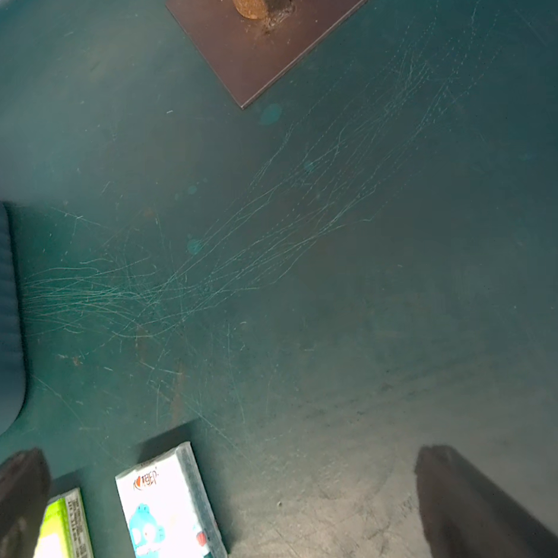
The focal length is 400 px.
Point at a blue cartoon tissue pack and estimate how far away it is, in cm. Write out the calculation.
Position in the image: (177, 544)
Edge pixels: (130, 534), (210, 508)
Size in pixels = √((210 - 130)² + (534 - 508)²) = 84 px
Real size ≈ 5.7 cm
Distance = focal length × real size / size in pixels = 400 × 5.7 / 84 = 27.1 cm
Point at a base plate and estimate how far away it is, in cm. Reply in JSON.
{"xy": [252, 51], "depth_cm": 34.5}
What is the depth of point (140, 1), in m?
0.407
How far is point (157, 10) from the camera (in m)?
0.396
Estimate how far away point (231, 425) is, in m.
0.290
